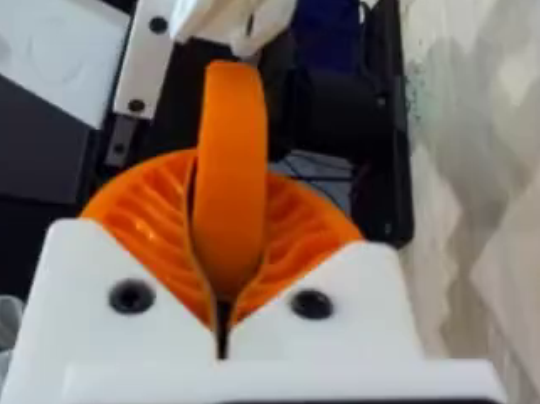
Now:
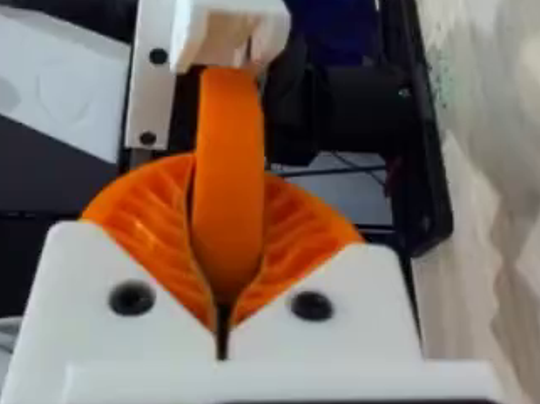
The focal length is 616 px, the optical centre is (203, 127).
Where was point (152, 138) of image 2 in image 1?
[140, 106]
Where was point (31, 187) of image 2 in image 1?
out of view
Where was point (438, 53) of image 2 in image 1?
[416, 67]
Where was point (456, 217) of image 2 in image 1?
[418, 225]
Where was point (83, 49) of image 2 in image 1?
[80, 12]
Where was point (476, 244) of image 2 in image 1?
[435, 252]
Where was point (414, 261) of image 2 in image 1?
hidden
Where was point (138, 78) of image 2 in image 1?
[135, 45]
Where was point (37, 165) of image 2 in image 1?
out of view
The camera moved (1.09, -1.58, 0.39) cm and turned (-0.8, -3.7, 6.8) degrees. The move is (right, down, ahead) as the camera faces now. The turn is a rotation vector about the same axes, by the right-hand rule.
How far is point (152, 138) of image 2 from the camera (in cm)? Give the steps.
Match in image 1: (140, 106)
Lens distortion: small
With the camera's turn undone = (140, 106) rotated by (0.8, 3.7, -6.8) degrees = (177, 103)
Shift in y = 103 − 138 = -35 px
Pixels from centre = 103 − 127 = -24 px
Depth = (focal length × move down − pixels from centre × move ahead) ÷ shift = (616 × (-1.58) − (-24) × 0.39) ÷ (-35) = (-973.28 − (-9.36)) ÷ (-35) = -963.92 ÷ (-35) = 27.5 cm
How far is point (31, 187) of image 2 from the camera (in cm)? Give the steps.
Match in image 1: out of view, so can't triangulate
Depth by eye ≈ 129.3 cm
